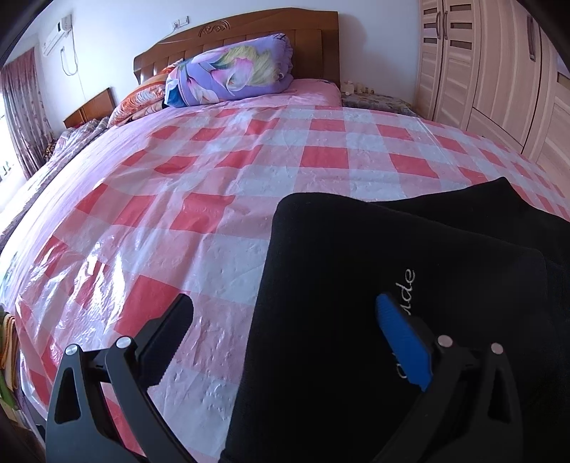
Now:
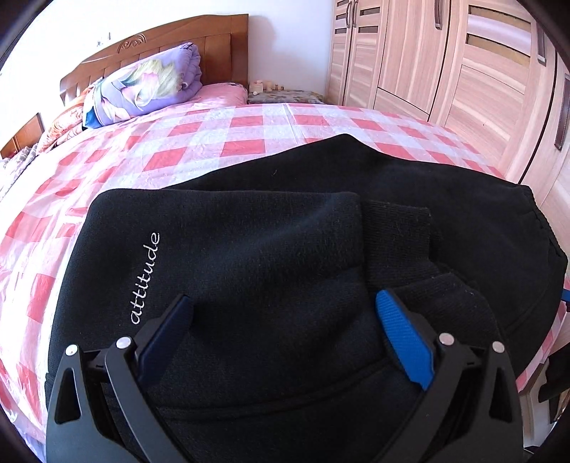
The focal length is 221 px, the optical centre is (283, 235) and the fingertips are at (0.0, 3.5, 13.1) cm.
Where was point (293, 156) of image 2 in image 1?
[476, 194]
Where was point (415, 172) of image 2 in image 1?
[542, 223]
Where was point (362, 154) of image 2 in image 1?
[513, 198]
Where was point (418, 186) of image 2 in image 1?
[544, 235]
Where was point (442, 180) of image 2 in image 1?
[555, 231]
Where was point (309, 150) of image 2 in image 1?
[484, 190]
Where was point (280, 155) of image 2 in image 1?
[468, 191]
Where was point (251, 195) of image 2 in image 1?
[487, 240]
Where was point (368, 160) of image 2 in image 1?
[518, 207]
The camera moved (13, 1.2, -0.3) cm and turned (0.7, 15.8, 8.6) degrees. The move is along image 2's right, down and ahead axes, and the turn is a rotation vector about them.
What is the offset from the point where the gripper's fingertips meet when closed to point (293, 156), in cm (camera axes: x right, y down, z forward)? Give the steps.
In image 1: (476, 194)
Lens distortion: too large to triangulate
Depth by eye ≈ 20.3 cm
Right of the camera ≈ 0.9 cm
Down from the camera ≈ -7.6 cm
Offset = (right, down, depth) - fingertips = (0.9, -7.6, 20.3) - (0.0, 3.5, 13.1) = (0.9, -11.1, 7.2) cm
Between the fingers? no
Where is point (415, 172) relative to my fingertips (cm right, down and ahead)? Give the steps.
In image 1: (542, 223)
Lens distortion: too large to triangulate
Depth by eye ≈ 21.0 cm
Right of the camera ≈ 14.8 cm
Down from the camera ≈ -7.2 cm
Offset = (right, down, depth) - fingertips = (14.8, -7.2, 21.0) - (0.0, 3.5, 13.1) = (14.8, -10.7, 7.9) cm
Between the fingers? no
